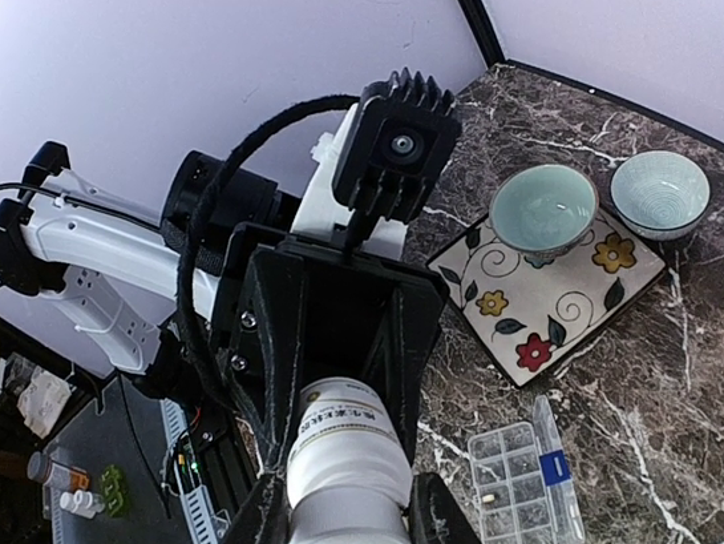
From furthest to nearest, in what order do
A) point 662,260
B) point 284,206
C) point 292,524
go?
point 662,260
point 284,206
point 292,524

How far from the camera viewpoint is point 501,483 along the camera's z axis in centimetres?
38.1

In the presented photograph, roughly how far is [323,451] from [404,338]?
6.7 centimetres

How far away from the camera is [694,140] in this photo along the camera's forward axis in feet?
1.522

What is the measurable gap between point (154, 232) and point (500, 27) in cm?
71.2

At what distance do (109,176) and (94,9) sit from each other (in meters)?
0.254

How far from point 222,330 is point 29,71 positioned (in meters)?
0.579

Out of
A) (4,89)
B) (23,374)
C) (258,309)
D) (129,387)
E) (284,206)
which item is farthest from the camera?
(23,374)

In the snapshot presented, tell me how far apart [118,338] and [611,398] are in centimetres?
51.9

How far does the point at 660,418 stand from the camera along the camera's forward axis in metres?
0.338

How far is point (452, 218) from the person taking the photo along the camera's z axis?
600 mm

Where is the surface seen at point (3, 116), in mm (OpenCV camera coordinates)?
(-516, -223, 487)

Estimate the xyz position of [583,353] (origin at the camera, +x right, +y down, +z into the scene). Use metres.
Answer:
(0.222, 0.081, 0.414)

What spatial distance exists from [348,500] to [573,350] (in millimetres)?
386

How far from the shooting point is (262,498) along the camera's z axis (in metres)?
0.080

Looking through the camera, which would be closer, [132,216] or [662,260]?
[132,216]

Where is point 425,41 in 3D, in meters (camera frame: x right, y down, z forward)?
(0.116, -0.407, 0.735)

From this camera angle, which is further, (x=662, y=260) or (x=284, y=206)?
(x=662, y=260)

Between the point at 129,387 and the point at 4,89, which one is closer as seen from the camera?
the point at 4,89

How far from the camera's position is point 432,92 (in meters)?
0.145

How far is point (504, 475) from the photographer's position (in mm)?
384

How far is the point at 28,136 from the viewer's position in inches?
20.53

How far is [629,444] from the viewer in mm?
342
